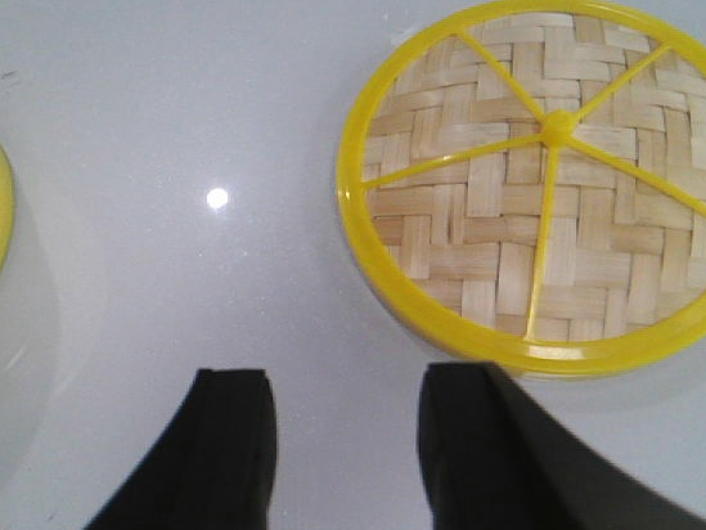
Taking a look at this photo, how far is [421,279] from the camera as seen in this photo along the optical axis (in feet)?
1.019

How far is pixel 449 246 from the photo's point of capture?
310mm

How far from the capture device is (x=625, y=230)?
0.988 ft

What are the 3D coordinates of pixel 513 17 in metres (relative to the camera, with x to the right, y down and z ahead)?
(0.092, -0.143, 0.365)

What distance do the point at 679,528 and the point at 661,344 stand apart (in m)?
0.250

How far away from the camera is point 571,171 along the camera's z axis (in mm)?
308

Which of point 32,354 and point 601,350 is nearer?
point 601,350

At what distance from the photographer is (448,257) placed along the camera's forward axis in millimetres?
309

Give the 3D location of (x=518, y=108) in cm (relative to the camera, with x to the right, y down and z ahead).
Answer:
(8.4, -8.0, 32.3)

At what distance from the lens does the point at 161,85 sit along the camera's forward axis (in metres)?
0.397

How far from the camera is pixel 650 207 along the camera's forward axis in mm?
304

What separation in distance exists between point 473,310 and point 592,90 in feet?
0.430

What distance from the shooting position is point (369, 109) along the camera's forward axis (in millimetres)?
354

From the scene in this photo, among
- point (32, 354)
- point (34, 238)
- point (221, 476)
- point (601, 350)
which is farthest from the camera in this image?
point (34, 238)

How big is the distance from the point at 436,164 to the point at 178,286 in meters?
0.154

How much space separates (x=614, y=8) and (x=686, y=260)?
0.157 metres

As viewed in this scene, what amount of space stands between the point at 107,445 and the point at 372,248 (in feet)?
0.539

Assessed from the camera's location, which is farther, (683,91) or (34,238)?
(34,238)

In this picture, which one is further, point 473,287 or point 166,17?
point 166,17

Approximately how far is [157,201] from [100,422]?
12.6cm

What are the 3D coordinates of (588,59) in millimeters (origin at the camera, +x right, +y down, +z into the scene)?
(125, -109, 339)

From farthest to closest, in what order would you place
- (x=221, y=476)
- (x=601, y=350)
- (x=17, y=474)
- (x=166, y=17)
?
1. (x=166, y=17)
2. (x=17, y=474)
3. (x=601, y=350)
4. (x=221, y=476)

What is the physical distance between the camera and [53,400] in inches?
12.92
